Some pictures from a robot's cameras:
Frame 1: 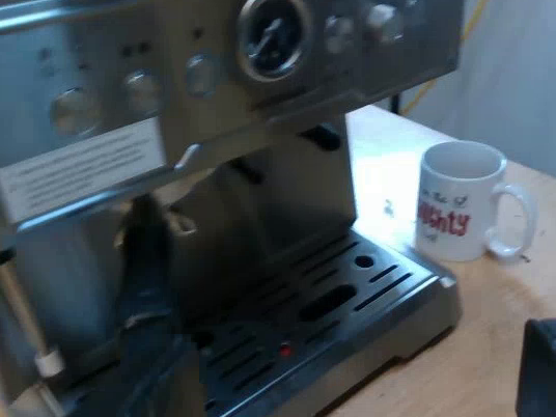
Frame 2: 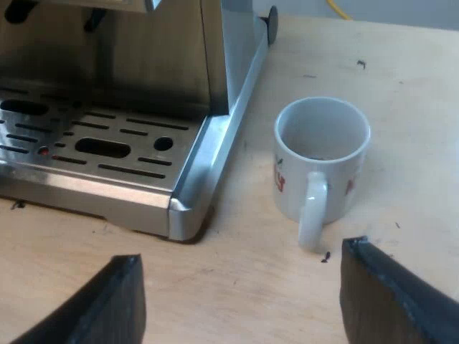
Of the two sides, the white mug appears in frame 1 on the right.
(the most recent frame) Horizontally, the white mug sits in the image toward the right.
